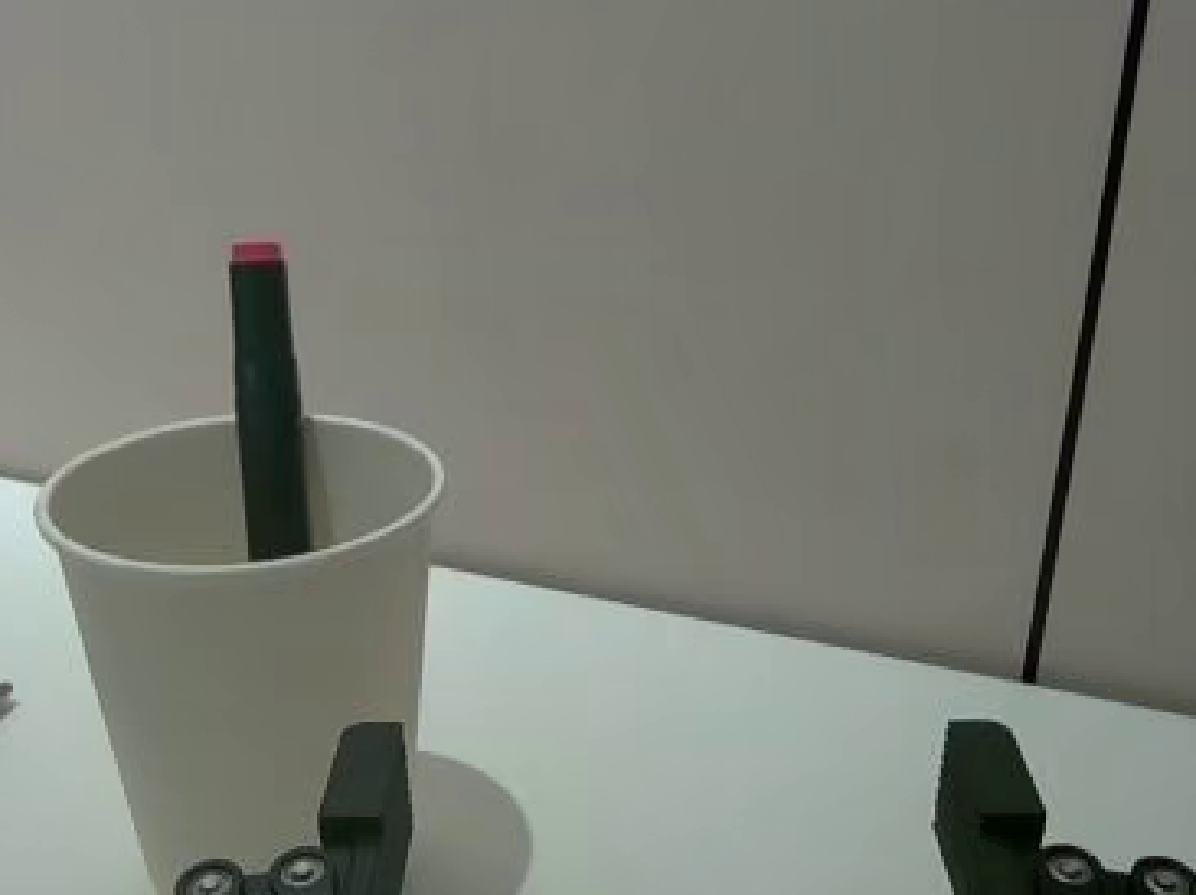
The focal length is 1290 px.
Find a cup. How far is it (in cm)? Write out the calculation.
Location: (236, 667)
Edge pixels: (100, 701), (425, 599)
Apparent size = √((425 − 100)² + (701 − 599)²) = 341 px
True size ≈ 7.3 cm
Distance = focal length × true size ÷ apparent size = 1290 × 7.3 ÷ 341 = 27.6 cm
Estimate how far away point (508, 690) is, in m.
0.421
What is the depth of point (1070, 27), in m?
0.355
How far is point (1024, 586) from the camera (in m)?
0.424
